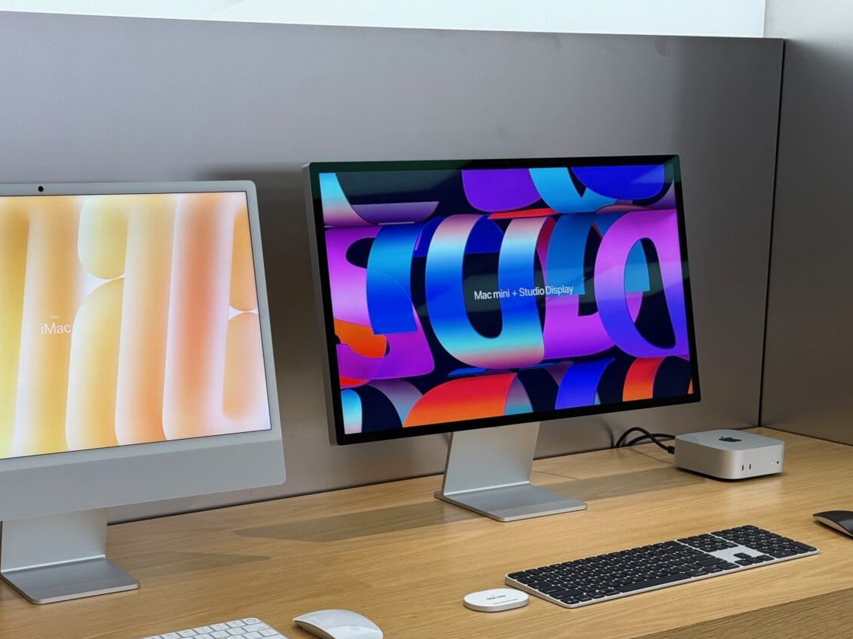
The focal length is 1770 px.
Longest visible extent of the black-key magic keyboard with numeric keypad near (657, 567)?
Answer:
0.35 m
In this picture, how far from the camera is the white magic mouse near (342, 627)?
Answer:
1.79 m
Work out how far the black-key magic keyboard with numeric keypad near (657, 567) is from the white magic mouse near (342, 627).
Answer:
0.40 m
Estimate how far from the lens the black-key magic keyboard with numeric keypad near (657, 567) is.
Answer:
1.98 m
